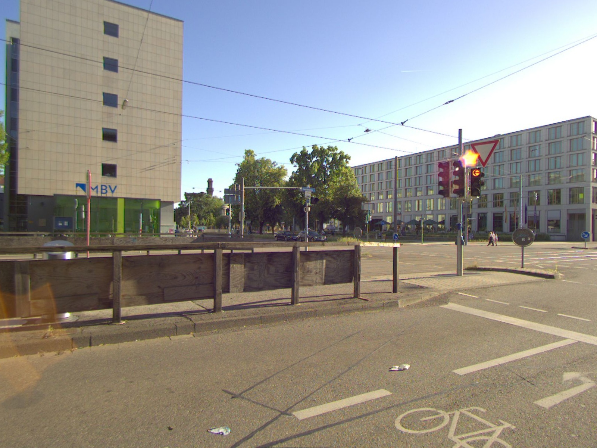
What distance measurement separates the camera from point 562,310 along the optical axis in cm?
683

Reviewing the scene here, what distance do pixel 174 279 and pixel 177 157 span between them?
36.0 meters

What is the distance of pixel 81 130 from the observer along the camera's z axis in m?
34.3

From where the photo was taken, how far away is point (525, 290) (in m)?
8.81

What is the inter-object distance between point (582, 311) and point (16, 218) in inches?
2085

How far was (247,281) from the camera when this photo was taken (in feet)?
19.9

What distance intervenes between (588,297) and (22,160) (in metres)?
39.4

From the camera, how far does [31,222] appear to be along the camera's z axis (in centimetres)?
3256

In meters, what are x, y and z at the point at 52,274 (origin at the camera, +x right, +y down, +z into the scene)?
(-3.16, 0.62, 4.66)

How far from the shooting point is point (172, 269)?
5.44 metres

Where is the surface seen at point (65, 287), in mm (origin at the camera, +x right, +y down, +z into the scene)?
(-3016, 787, 4699)

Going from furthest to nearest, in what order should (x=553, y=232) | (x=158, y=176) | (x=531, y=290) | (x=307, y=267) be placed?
(x=553, y=232) > (x=158, y=176) > (x=531, y=290) > (x=307, y=267)

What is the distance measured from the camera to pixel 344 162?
228 feet

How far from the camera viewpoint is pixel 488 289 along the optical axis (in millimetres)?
8913

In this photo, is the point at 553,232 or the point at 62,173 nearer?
the point at 62,173

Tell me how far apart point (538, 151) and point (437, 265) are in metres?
79.0

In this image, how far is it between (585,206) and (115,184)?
8042 centimetres

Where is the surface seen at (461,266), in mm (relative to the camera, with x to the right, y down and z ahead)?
(6060, 1522, 13777)

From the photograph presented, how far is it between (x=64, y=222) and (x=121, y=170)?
8320mm

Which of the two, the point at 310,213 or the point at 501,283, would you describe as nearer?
the point at 501,283

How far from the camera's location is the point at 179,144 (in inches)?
1539

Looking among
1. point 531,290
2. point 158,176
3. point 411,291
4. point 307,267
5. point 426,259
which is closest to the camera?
point 307,267
